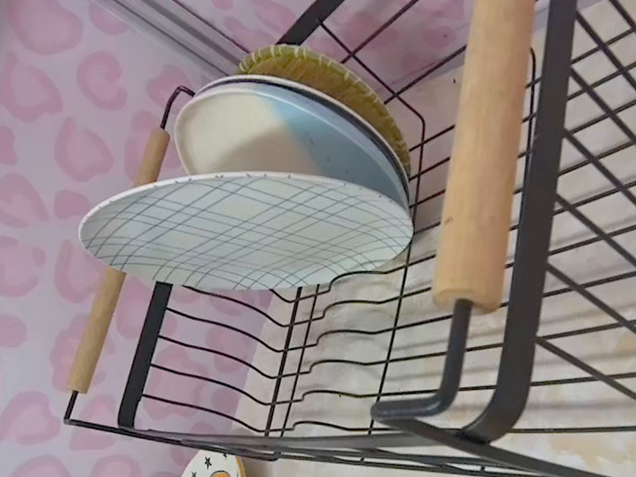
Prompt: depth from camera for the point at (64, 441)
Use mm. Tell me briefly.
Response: Along the camera's viewing axis, the point at (64, 441) is 673 millimetres out.

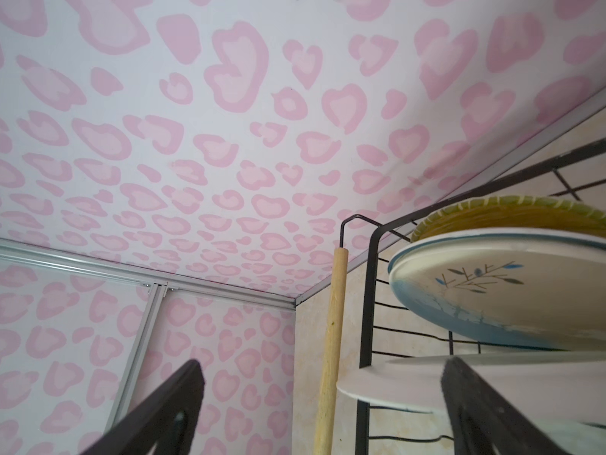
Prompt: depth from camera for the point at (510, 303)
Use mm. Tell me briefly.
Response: Along the camera's viewing axis, the point at (510, 303) is 209 millimetres out.

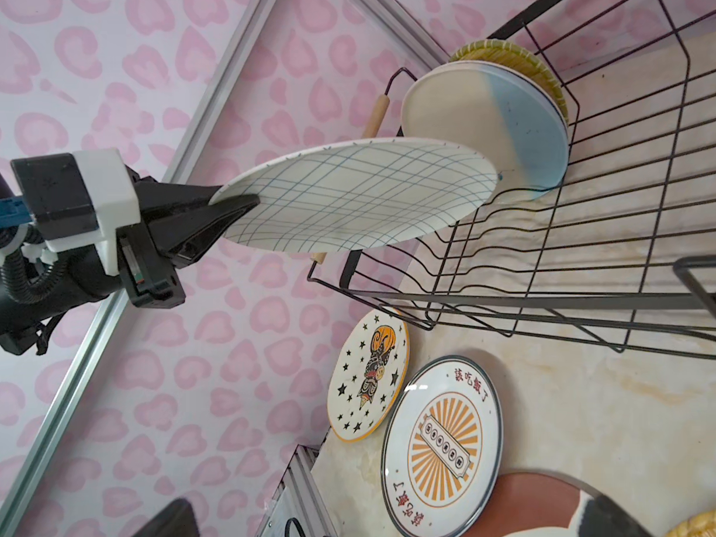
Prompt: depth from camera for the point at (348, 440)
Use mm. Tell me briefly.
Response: Along the camera's viewing axis, the point at (348, 440) is 592 millimetres out.

